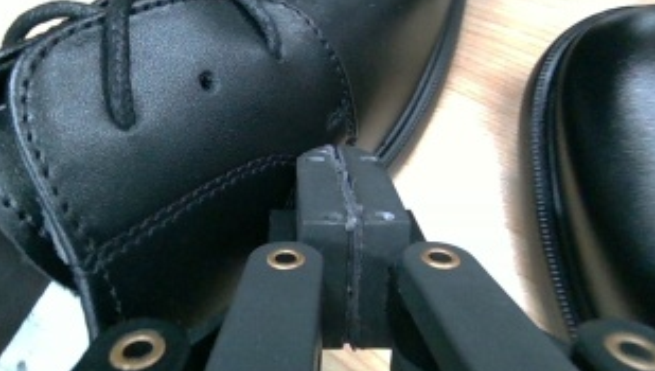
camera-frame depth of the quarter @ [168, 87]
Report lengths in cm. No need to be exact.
Approx. 8 cm.
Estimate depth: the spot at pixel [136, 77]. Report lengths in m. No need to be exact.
Approx. 0.08 m.
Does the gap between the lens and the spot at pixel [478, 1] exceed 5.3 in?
Yes.
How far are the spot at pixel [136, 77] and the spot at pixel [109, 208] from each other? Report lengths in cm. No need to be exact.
Approx. 3 cm.
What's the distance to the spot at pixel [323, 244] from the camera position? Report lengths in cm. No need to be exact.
Approx. 8 cm.
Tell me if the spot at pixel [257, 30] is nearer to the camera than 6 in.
Yes.
